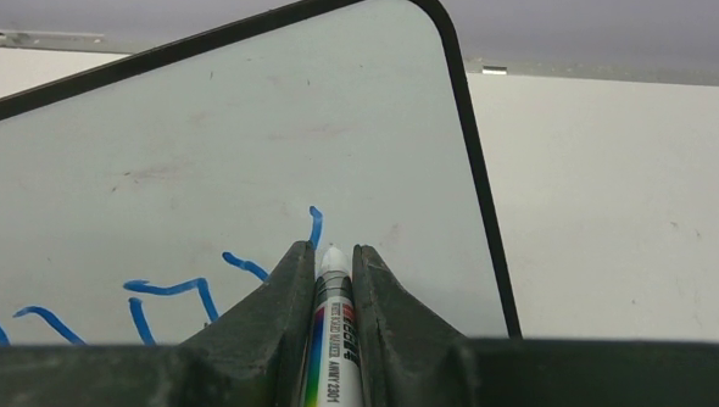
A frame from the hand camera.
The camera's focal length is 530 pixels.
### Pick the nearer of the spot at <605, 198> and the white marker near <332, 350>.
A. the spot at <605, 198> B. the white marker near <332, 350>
B

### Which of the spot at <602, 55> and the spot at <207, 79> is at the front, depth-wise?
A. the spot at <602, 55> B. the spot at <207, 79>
B

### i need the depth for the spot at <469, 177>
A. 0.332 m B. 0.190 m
B

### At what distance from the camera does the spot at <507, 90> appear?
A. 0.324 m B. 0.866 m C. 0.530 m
C

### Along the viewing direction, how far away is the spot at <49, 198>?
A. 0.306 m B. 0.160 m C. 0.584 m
B

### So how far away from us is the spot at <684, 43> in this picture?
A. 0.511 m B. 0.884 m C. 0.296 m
A

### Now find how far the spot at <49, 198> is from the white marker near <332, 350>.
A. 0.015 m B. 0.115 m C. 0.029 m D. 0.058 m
B

